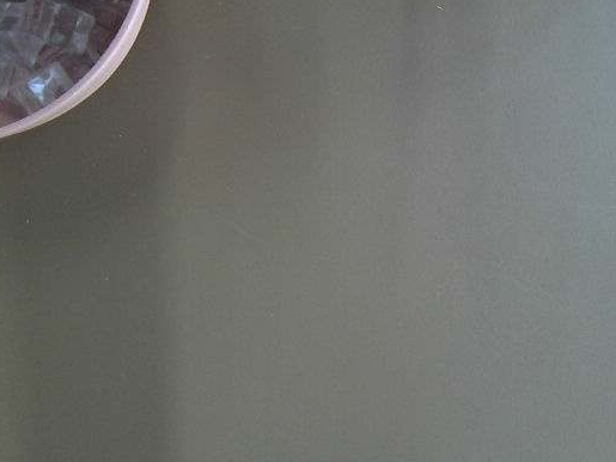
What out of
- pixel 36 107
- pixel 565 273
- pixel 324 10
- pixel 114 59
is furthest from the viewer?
pixel 565 273

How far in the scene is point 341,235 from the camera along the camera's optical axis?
1.167 ft

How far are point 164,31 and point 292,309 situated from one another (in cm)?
19.0

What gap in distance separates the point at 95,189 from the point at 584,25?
329 millimetres

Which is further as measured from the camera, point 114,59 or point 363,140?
point 363,140

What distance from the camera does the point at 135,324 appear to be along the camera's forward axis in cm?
35.4

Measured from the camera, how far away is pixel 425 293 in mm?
362

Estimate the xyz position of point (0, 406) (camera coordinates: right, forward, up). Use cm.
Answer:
(-19.1, 35.4, -10.9)

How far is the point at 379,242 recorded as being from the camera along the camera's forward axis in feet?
1.173

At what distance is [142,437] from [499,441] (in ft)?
0.776

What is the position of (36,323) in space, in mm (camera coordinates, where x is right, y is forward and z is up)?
(-168, 351, -57)

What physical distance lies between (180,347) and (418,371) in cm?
15.6

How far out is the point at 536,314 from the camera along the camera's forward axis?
368 millimetres

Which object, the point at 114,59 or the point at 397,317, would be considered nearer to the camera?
the point at 114,59

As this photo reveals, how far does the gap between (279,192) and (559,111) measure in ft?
0.626

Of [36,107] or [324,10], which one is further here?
[324,10]

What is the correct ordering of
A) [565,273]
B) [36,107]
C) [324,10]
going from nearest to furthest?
[36,107] → [324,10] → [565,273]

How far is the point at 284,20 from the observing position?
0.341 m

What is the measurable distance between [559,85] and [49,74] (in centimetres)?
30.3

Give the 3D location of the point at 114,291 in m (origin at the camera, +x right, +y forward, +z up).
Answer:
(-0.121, 0.352, -0.038)

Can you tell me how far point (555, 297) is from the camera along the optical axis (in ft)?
1.205

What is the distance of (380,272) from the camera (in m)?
0.359

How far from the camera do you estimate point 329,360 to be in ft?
1.191
